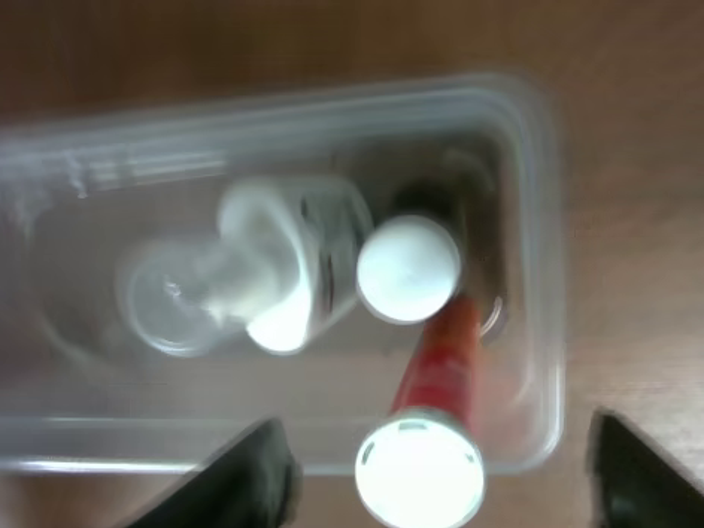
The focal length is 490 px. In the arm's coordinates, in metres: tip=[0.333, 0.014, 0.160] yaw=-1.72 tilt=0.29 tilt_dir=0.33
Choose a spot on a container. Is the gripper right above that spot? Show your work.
Container: pixel (73, 401)
Where the gripper would land: (463, 279)
Error right in the picture ~ -0.252 m
Error up in the picture ~ -0.092 m
Picture right, in the arm's axes = (cos(yaw), sin(yaw)) = (cos(-1.72), sin(-1.72)) = (-0.149, -0.989)
Picture up, in the arm's axes = (-sin(yaw), cos(yaw)) = (0.989, -0.149)
Move = error right * picture right + error up * picture up = -0.252 * (-0.149, -0.989) + (-0.092) * (0.989, -0.149) = (-0.053, 0.263) m
Goal = tip + move = (0.333, 0.014) + (-0.053, 0.263) = (0.280, 0.277) m
Length of the move = sqrt((-0.053)**2 + 0.263**2) = 0.268 m
Lined up (within 0.02 m)? 0.268 >= 0.02, so no
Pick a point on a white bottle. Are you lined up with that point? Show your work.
White bottle: pixel (302, 211)
Where the gripper would land: (463, 279)
Error right in the picture ~ -0.054 m
Error up in the picture ~ 0.040 m
Picture right, in the arm's axes = (cos(yaw), sin(yaw)) = (cos(-1.72), sin(-1.72)) = (-0.149, -0.989)
Picture up, in the arm's axes = (-sin(yaw), cos(yaw)) = (0.989, -0.149)
Move = error right * picture right + error up * picture up = -0.054 * (-0.149, -0.989) + 0.040 * (0.989, -0.149) = (0.048, 0.047) m
Goal = tip + move = (0.333, 0.014) + (0.048, 0.047) = (0.381, 0.061) m
Length of the move = sqrt(0.048**2 + 0.047**2) = 0.067 m
Lined up (within 0.02 m)? 0.067 >= 0.02, so no
